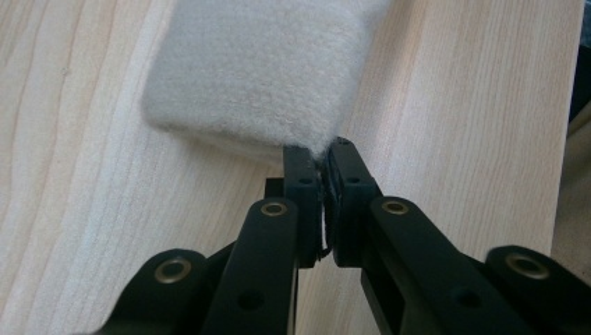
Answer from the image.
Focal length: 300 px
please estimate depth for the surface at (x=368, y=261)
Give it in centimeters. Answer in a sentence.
The surface at (x=368, y=261) is at a depth of 8 centimeters.
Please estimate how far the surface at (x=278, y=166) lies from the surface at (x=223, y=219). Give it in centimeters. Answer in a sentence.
The distance from the surface at (x=278, y=166) to the surface at (x=223, y=219) is 3 centimeters.
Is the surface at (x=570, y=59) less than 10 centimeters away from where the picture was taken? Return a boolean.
false
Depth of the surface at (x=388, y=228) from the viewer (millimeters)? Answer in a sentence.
The surface at (x=388, y=228) lies at roughly 67 millimeters from the camera.
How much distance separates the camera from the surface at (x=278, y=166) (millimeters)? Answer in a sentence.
The camera sees the surface at (x=278, y=166) at a depth of 130 millimeters.
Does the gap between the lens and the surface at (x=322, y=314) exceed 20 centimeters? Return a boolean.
false
